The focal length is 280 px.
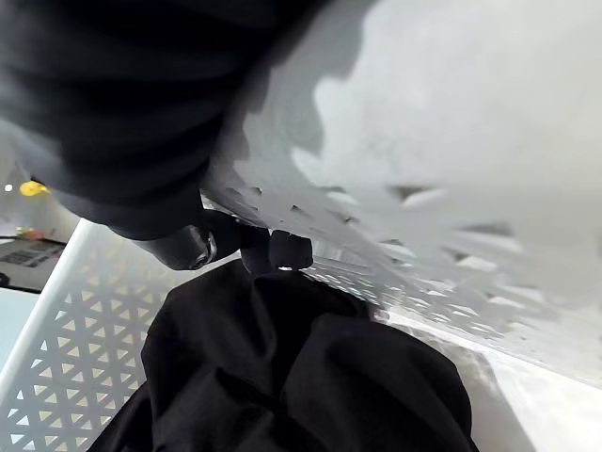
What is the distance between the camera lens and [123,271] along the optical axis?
0.640 feet

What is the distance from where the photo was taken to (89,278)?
184 mm

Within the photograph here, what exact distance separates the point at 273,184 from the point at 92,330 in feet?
0.61

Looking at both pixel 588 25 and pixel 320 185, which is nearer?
pixel 588 25

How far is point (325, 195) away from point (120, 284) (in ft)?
0.62

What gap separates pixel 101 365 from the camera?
185mm

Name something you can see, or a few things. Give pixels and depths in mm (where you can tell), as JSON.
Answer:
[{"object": "black garment", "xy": [301, 377]}, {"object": "basket wall", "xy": [423, 141], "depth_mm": 38}]

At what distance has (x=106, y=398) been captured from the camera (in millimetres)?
186

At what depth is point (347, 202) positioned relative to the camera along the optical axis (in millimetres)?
58

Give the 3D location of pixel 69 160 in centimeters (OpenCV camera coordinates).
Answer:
(-3.9, -1.3, 5.0)

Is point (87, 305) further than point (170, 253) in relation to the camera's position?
Yes

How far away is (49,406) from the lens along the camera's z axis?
0.548 ft

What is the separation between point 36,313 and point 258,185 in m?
0.18

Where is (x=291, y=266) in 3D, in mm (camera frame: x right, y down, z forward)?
(-1, 11, 106)

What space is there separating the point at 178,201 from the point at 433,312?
0.11 m

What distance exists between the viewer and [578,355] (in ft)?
0.28

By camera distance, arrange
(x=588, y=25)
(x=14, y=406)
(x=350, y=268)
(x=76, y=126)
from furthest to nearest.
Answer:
(x=14, y=406)
(x=350, y=268)
(x=76, y=126)
(x=588, y=25)

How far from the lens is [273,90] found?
0.04 meters
